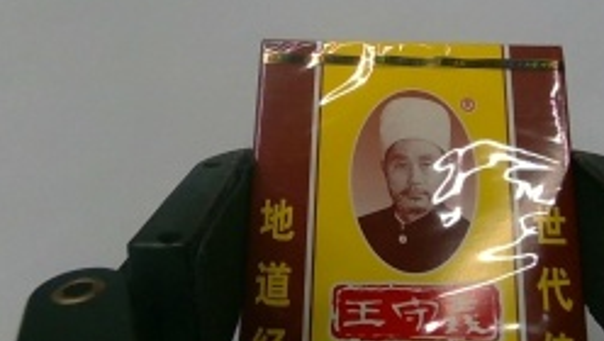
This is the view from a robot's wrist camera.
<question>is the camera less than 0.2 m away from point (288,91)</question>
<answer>Yes</answer>
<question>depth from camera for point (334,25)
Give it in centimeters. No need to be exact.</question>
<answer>17 cm</answer>
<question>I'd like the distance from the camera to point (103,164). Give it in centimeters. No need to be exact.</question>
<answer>16 cm</answer>
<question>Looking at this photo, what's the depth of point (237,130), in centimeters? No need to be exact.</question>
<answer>16 cm</answer>
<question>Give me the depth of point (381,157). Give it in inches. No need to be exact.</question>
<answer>3 in</answer>
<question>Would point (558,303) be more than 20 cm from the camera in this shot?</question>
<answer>No</answer>
